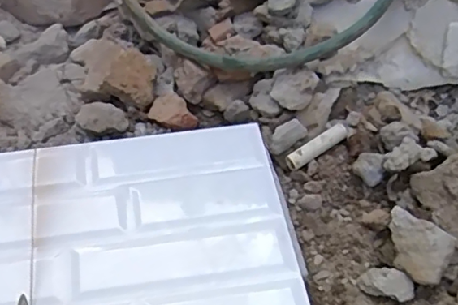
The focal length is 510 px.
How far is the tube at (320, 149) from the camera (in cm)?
69.7
